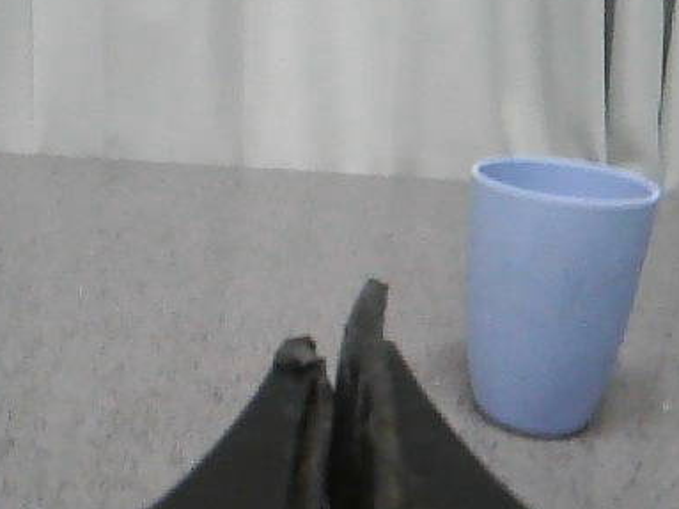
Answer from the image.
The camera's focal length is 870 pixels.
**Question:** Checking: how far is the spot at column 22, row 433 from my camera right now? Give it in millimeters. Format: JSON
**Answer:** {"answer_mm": 356}

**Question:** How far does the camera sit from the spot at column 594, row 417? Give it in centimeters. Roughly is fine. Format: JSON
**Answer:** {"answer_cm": 40}

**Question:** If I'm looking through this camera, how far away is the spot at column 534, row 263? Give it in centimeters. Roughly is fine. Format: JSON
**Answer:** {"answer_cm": 35}

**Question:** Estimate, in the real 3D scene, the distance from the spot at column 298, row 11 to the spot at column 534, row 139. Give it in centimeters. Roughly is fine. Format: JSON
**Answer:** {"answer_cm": 25}

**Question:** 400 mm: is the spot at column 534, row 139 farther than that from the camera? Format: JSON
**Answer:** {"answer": true}

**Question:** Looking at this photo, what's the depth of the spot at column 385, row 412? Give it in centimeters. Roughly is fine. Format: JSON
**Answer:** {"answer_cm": 10}

